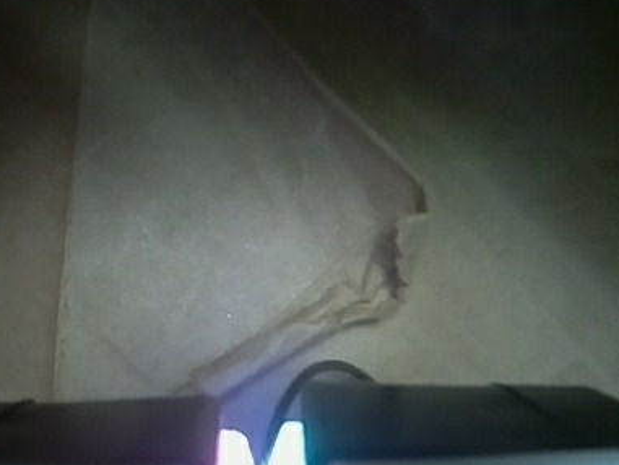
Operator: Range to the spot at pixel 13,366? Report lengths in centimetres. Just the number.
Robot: 7.8
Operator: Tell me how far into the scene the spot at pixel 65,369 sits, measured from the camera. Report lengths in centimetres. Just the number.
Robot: 8.0
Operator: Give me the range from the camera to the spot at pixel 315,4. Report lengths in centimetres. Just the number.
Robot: 9.4
